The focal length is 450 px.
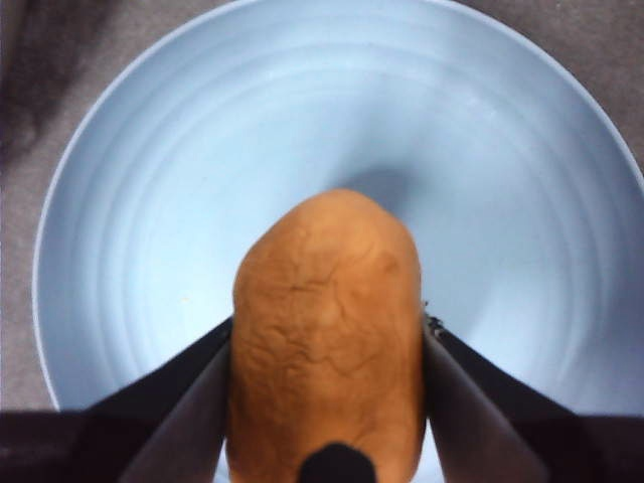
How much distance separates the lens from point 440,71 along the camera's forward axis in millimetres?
148

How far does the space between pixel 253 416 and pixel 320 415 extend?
0.053ft

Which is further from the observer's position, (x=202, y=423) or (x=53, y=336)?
(x=53, y=336)

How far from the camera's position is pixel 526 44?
0.131 metres

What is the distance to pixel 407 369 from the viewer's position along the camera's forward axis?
9.9 cm

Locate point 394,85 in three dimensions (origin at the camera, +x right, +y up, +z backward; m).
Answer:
(0.022, 0.053, -0.154)

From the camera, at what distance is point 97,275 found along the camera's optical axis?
0.166 meters

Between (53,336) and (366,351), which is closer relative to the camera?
(366,351)

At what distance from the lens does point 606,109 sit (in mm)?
154

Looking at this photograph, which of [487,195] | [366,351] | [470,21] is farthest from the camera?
[487,195]

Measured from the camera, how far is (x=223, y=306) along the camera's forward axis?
170 millimetres

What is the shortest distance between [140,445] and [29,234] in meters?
0.148

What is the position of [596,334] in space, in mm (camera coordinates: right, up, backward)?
(88, -31, -151)

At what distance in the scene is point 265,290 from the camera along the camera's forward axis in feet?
0.322

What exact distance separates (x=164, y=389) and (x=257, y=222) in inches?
3.42

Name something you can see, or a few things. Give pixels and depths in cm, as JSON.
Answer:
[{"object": "potato", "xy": [327, 343], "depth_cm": 9.1}, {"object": "plate", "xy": [152, 201], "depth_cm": 16.6}]

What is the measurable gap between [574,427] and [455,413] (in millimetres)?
39

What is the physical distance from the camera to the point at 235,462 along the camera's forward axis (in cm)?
10.0
